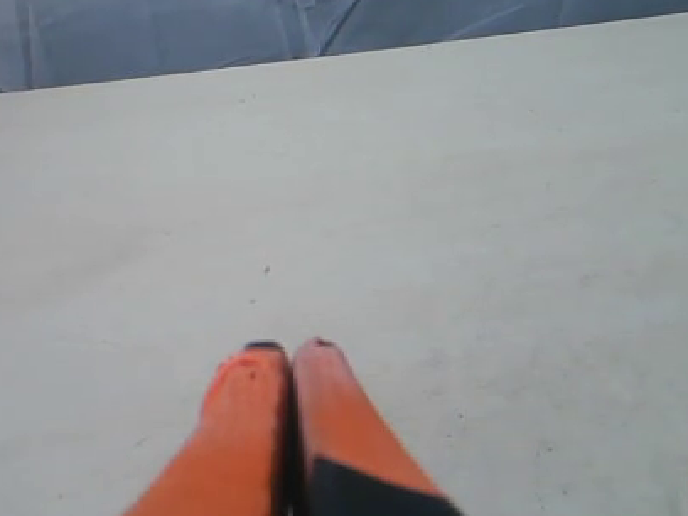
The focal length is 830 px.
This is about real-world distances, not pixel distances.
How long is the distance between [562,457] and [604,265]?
144 mm

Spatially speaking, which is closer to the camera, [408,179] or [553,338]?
[553,338]

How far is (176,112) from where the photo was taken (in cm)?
64.1

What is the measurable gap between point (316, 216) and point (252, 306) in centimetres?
8.7

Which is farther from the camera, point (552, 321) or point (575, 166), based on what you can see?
point (575, 166)

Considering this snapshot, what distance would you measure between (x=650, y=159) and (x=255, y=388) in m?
0.573

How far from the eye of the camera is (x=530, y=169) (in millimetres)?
607

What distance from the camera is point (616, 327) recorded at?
51.3cm

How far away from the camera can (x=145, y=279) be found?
524 mm

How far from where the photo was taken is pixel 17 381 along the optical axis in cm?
47.0

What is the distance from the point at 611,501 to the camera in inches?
17.30

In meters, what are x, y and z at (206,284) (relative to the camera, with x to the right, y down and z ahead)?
(-0.087, 0.017, 0.523)

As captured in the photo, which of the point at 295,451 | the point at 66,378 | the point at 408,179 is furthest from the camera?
the point at 408,179

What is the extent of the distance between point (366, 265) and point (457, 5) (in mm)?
373

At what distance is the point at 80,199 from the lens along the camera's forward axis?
1.871 feet

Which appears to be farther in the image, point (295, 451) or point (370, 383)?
point (370, 383)

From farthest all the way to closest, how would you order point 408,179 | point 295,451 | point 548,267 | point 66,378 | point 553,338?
point 408,179 → point 548,267 → point 553,338 → point 66,378 → point 295,451

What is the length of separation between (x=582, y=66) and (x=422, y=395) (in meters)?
0.358

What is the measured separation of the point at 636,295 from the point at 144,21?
18.72 inches

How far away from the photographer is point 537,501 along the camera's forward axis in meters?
0.437

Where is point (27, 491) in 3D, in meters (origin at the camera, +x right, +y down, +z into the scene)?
(-0.161, 0.118, 0.427)

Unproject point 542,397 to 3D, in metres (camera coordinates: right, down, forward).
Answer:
(0.108, 0.076, 0.479)

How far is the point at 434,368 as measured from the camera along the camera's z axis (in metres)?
0.488
